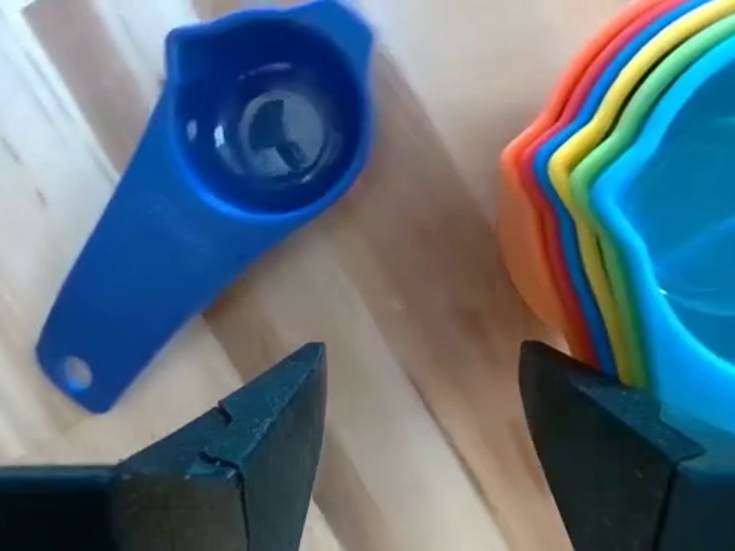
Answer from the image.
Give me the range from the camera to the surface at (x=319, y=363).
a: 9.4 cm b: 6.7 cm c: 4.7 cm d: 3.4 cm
a
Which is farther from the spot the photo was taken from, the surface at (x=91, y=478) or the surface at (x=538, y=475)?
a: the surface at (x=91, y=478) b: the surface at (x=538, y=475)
b
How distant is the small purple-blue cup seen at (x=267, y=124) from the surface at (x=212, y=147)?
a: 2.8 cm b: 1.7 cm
b
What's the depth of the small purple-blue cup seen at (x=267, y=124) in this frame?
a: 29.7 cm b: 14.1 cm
b
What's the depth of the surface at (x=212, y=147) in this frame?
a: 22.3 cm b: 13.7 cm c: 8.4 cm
b
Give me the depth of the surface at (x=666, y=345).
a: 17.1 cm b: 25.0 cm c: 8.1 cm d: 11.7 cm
c
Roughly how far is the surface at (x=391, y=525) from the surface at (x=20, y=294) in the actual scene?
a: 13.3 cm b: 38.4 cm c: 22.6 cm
a
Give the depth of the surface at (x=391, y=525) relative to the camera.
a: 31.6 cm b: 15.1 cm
b
